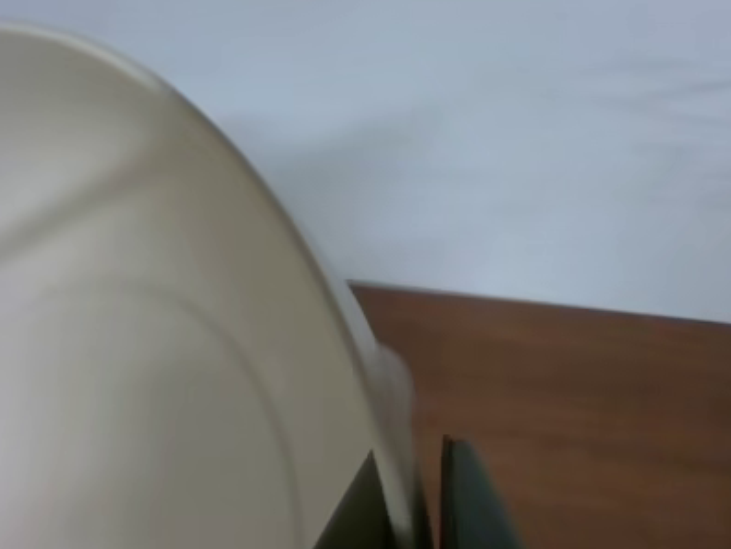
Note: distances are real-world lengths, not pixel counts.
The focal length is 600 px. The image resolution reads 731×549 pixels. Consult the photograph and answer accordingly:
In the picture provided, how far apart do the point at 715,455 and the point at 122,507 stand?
344 millimetres

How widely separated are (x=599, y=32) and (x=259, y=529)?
0.863 ft

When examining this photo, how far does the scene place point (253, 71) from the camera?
365 mm

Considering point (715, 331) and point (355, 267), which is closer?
point (715, 331)

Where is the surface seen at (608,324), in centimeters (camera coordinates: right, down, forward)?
(17.7, 3.6, 42.7)

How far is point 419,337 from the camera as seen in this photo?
45.0cm

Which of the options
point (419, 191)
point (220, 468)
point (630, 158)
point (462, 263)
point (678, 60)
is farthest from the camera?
point (462, 263)

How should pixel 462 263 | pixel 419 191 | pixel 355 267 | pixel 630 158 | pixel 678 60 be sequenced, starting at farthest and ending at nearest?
1. pixel 355 267
2. pixel 462 263
3. pixel 419 191
4. pixel 630 158
5. pixel 678 60

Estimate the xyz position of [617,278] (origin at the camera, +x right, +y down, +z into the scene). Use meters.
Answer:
(0.177, 0.003, 0.408)

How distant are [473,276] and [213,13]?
0.252 meters

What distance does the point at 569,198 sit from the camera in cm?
36.5

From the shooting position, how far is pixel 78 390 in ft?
0.537

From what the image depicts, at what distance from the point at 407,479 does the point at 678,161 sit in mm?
307

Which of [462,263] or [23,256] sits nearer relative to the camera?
[23,256]

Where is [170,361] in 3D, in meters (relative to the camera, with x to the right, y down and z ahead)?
(-0.048, 0.021, 0.151)

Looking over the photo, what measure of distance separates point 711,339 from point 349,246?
27.1cm

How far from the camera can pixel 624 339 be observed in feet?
1.367

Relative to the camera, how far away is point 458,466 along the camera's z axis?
8.0cm

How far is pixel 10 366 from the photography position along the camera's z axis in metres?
0.171

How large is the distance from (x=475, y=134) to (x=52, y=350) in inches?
10.14

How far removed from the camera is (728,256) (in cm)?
36.2

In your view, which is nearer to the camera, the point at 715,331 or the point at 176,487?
the point at 176,487

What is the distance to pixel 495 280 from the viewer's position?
44.7 centimetres
